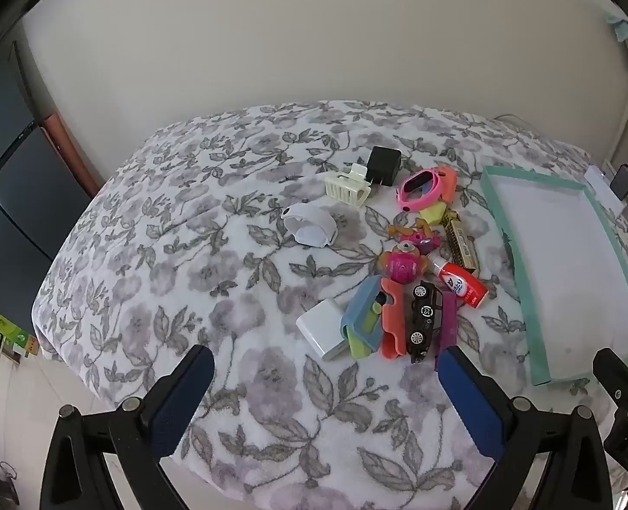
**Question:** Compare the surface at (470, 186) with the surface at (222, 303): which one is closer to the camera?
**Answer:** The surface at (222, 303).

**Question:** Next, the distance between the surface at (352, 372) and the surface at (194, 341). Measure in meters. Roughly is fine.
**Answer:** About 0.17 m.

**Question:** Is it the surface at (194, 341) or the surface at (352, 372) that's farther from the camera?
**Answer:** The surface at (194, 341).

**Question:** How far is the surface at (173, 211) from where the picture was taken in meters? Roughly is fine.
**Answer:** About 0.40 m.

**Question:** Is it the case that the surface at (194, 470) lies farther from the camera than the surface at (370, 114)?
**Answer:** No.

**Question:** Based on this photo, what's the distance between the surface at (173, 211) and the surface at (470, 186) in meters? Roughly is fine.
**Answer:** About 0.46 m.

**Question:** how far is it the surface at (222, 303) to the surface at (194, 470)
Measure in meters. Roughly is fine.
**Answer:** About 0.19 m.

